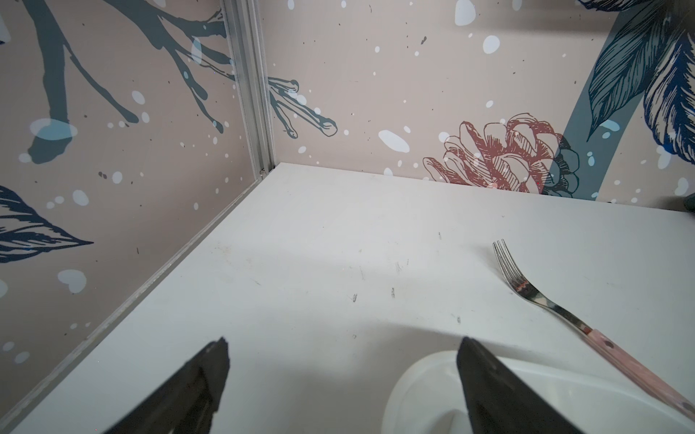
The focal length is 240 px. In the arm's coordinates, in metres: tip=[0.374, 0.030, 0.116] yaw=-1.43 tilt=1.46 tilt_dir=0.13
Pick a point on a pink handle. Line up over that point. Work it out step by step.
Pink handle: pixel (611, 348)
Going straight down, the gripper lands: below the picture
Error right in the picture ≈ 0.221 m
Error up in the picture ≈ 0.056 m
Picture right, in the arm's axes = (cos(yaw), sin(yaw)) = (cos(-1.43), sin(-1.43)) = (0.140, -0.990)
Picture up, in the arm's axes = (-sin(yaw), cos(yaw)) = (0.990, 0.140)
Move = error right · picture right + error up · picture up = 0.221 · (0.140, -0.990) + 0.056 · (0.990, 0.140) = (0.086, -0.211) m
Target = tip + move = (0.374, 0.030) + (0.086, -0.211) = (0.460, -0.181) m
Distance to move = √(0.086² + (-0.211)²) = 0.228 m
Lined up to begin with (within 0.02 m)? 0.228 ≥ 0.02, so no
